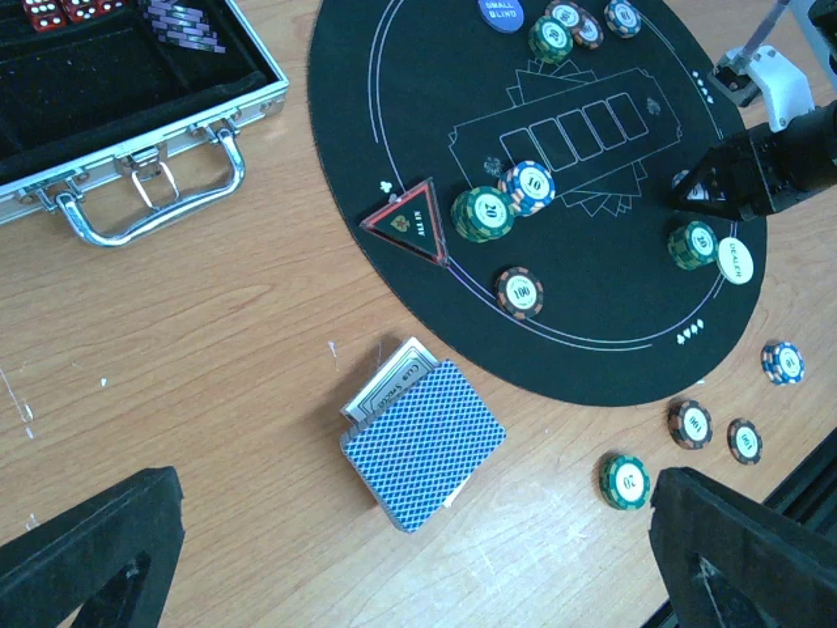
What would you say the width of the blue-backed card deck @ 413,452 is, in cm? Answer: 6.2 cm
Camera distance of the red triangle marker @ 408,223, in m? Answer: 0.365 m
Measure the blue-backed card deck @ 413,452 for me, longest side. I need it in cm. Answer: 8.7 cm
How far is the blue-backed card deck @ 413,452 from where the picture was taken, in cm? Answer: 29.6 cm
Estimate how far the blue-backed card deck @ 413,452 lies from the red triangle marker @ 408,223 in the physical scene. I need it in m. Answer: 0.161 m
